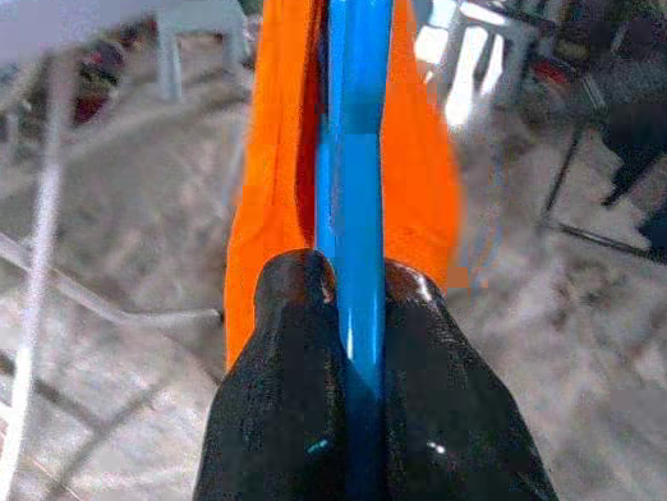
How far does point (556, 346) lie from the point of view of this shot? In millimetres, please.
About 1099 millimetres from the camera.

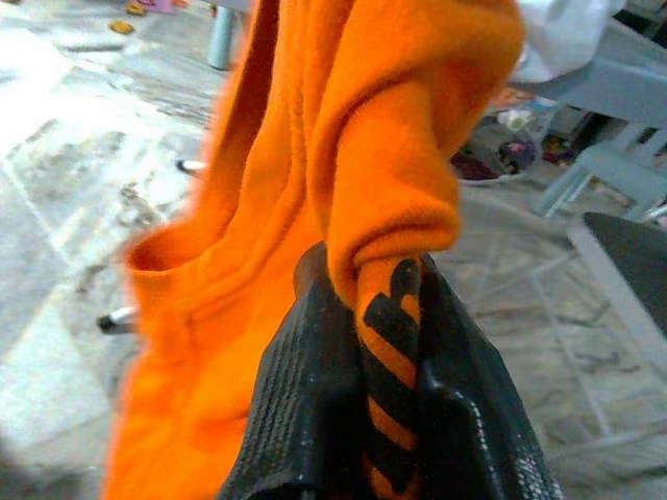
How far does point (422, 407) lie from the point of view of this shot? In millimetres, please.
About 57 millimetres from the camera.

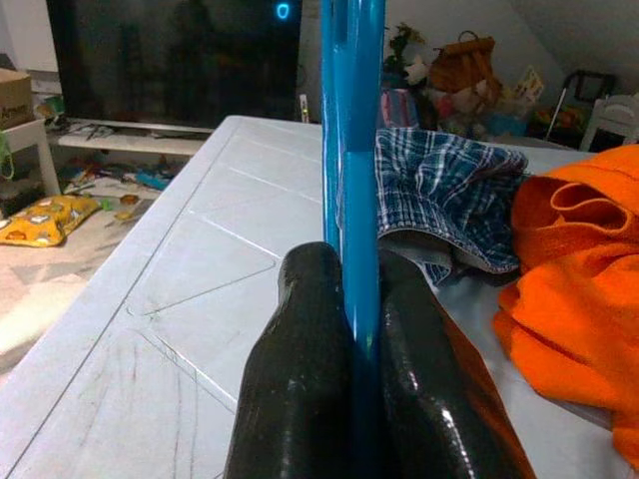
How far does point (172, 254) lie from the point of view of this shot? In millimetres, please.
About 309 millimetres from the camera.

